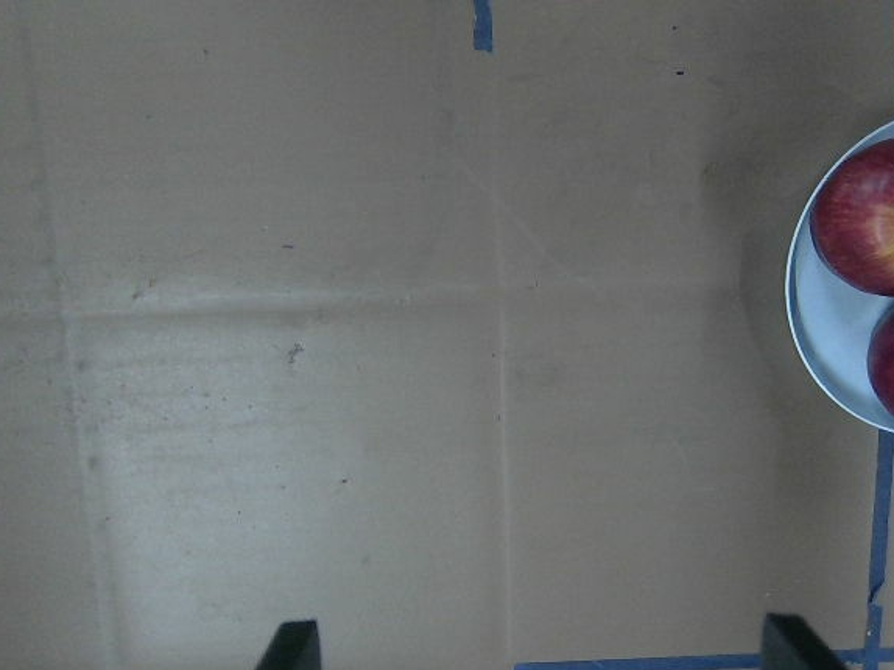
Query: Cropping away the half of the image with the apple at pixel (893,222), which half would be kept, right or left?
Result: left
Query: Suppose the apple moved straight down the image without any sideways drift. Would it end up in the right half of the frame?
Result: yes
